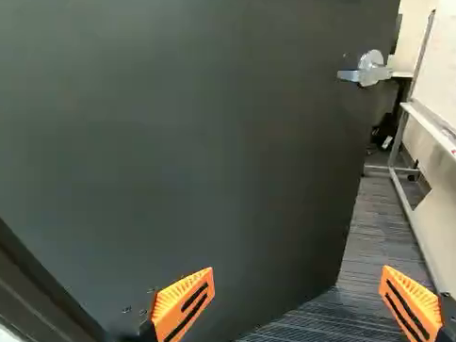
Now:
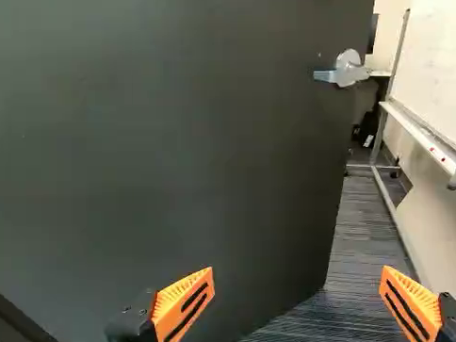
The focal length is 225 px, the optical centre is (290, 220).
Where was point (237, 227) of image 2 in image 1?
[258, 219]
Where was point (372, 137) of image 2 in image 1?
[391, 138]
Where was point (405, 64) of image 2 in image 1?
[428, 66]
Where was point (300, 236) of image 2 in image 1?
[316, 232]
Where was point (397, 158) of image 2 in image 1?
[416, 161]
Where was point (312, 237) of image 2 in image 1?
[327, 234]
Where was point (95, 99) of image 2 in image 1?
[140, 93]
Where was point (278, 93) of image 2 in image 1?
[303, 92]
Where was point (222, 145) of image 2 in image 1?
[249, 140]
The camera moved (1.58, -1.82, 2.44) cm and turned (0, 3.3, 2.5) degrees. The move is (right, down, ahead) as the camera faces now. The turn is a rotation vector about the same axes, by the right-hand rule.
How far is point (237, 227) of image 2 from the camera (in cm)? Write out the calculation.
Same point in image 1: (258, 219)
Lens distortion: small
Corrected for the turn = (258, 219) rotated by (0, -3.3, -2.5) degrees = (245, 221)
Parallax in x = 245 - 237 = 8 px, too small to triangulate
Estimated depth: about 66.7 cm
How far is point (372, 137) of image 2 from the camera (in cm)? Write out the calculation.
Same point in image 1: (391, 138)
Lens distortion: small
Corrected for the turn = (391, 138) rotated by (0, -3.3, -2.5) degrees = (372, 136)
Parallax in y = 136 - 137 = -1 px, too small to triangulate
Estimated depth: about 285.5 cm
